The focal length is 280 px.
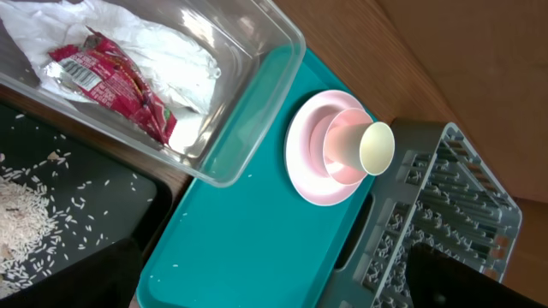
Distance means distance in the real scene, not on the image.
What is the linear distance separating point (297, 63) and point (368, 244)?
13.39 inches

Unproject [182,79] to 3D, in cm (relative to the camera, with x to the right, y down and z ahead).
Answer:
(-10.3, -8.3, 30.7)

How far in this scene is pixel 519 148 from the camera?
0.67 m

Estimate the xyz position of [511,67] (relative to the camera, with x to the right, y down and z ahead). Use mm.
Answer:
(413, -154, 481)

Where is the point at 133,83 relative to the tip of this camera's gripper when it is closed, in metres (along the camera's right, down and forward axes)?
(-0.135, -0.102, 0.169)

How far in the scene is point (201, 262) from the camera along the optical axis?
14.74 inches

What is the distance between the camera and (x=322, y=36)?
439 millimetres

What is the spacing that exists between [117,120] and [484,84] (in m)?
0.64

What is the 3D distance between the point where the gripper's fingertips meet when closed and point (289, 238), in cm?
36.8

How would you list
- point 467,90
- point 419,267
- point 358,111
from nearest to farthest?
point 419,267 < point 358,111 < point 467,90

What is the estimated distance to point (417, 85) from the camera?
0.59m

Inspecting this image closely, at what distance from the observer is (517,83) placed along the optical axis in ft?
1.66

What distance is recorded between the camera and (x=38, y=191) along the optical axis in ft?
0.90

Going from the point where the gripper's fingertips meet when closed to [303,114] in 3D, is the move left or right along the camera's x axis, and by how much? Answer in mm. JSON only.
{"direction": "right", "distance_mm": 43}

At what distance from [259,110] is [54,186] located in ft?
0.74

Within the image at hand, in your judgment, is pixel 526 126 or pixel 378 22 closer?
pixel 378 22

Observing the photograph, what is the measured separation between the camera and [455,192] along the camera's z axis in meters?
0.69

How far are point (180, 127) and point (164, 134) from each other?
0.03 meters

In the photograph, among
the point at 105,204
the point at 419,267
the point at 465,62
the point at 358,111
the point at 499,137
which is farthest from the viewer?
the point at 499,137

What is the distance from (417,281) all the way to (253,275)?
36.9cm

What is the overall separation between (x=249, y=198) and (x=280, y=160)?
0.07 metres

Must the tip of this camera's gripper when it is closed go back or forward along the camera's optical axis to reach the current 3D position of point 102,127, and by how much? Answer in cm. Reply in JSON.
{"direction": "forward", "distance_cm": 16.2}

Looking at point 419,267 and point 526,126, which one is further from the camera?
point 526,126

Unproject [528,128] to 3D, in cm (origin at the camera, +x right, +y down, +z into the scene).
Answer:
(54.9, -5.7, 59.7)

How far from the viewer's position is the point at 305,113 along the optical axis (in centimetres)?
41.7

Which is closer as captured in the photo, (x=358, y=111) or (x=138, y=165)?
(x=138, y=165)

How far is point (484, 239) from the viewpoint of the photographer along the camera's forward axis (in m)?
0.74
